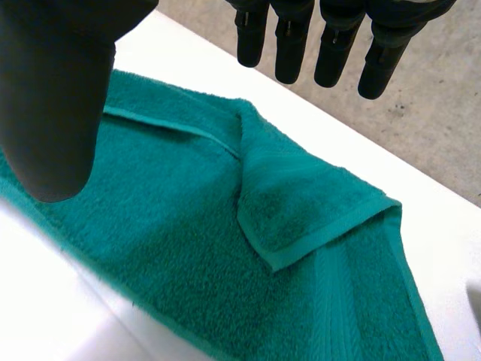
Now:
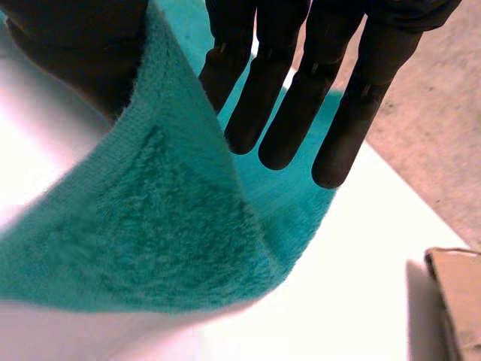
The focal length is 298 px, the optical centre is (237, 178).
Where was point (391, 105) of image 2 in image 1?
[402, 107]
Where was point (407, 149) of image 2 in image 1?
[431, 147]
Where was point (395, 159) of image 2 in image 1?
[421, 159]
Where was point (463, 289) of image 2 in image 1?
out of view
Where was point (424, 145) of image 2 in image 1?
[448, 140]
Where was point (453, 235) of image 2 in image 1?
out of view
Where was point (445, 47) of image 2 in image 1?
[445, 38]
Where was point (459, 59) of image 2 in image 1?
[463, 45]
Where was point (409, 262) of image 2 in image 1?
[470, 288]
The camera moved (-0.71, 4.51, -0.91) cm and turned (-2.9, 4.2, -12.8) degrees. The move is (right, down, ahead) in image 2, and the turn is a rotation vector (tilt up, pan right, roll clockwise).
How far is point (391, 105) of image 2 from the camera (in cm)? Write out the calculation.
Match in image 1: (402, 107)
Lens distortion: small
Corrected for the turn = (402, 107) rotated by (2.9, -4.2, 12.8) degrees = (389, 129)
Shift in y = 129 − 105 = 24 px
Pixels from centre = 129 − 178 = -49 px
Depth = (focal length × move down − pixels from centre × move ahead) / shift = (298 × 4.51 − (-49) × (-0.91)) / 24 = (1343.98 − 44.59) / 24 = 1299.39 / 24 = 54.1 cm
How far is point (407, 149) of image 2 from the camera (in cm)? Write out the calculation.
Match in image 1: (431, 147)
Lens distortion: small
Corrected for the turn = (431, 147) rotated by (2.9, -4.2, 12.8) degrees = (405, 173)
Shift in y = 173 − 149 = 24 px
Pixels from centre = 173 − 178 = -5 px
Depth = (focal length × move down − pixels from centre × move ahead) / shift = (298 × 4.51 − (-5) × (-0.91)) / 24 = (1343.98 − 4.55) / 24 = 1339.43 / 24 = 55.8 cm
